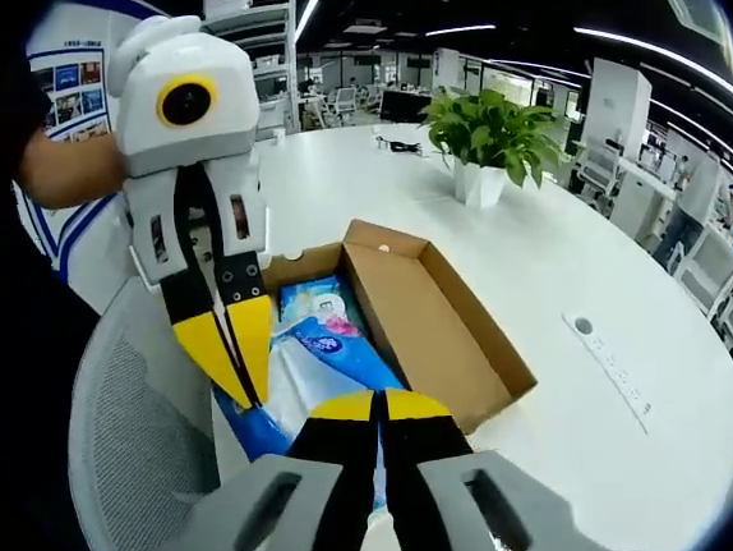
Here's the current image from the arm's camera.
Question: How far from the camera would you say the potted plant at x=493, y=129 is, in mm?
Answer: about 514 mm

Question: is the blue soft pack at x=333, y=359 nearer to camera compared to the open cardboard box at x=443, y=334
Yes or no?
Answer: yes

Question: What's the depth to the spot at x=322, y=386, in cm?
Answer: about 12.6 cm

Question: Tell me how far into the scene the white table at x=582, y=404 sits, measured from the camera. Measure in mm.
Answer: about 258 mm

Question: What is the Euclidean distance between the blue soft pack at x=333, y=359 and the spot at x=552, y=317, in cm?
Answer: about 42.0 cm

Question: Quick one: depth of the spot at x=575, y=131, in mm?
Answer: about 3533 mm

